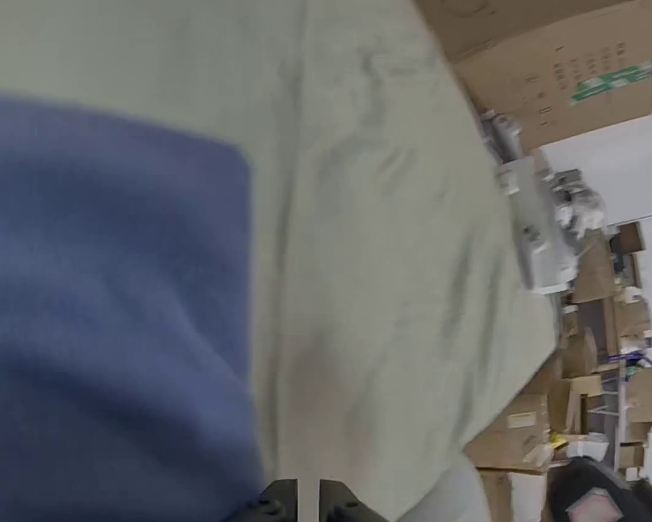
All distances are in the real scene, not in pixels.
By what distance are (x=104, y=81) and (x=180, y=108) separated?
0.123ft

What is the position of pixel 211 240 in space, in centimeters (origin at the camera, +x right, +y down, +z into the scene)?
(-4.5, -0.9, 13.5)

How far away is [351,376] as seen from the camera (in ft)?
0.588

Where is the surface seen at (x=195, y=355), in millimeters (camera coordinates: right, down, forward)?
(-47, 32, 116)

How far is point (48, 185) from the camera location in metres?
0.091

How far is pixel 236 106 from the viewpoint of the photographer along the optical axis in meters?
0.169

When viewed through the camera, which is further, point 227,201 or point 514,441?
point 514,441

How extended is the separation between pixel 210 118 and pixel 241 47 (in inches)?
2.65

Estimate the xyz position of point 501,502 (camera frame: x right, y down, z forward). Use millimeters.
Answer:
(750, 955, 1082)

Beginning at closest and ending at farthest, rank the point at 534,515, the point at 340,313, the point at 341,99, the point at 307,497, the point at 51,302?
the point at 51,302
the point at 307,497
the point at 340,313
the point at 341,99
the point at 534,515

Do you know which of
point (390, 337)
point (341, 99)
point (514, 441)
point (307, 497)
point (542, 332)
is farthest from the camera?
point (514, 441)

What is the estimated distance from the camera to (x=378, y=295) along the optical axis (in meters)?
0.215

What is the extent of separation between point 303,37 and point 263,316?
214 millimetres

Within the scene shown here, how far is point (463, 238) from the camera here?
358mm

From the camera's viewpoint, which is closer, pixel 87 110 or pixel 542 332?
pixel 87 110

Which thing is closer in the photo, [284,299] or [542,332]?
[284,299]

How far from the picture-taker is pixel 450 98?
1.655 feet

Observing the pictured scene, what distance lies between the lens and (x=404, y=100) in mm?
341

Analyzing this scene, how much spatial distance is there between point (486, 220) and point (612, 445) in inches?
99.62

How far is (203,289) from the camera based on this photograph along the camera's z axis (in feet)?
0.421

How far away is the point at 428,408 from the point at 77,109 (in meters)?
0.269

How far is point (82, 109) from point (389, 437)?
0.230m

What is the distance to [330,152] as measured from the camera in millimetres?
216
